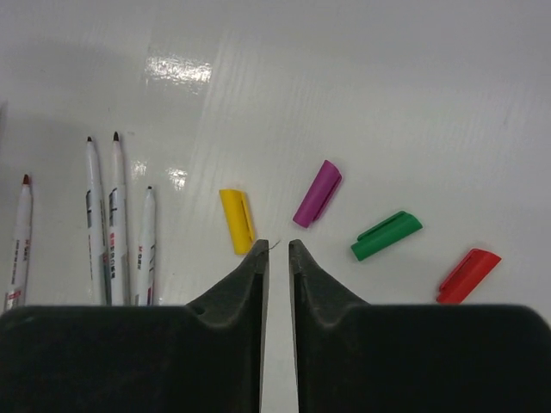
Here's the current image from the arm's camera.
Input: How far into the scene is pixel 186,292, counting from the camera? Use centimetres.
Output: 22.0 centimetres
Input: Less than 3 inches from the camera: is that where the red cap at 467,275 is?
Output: no
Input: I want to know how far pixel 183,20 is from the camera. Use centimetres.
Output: 22.2 centimetres
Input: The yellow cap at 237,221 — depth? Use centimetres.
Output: 20.8 centimetres
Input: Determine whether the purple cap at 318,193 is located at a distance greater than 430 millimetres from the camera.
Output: no
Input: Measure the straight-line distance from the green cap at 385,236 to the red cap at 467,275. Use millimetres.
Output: 51 millimetres
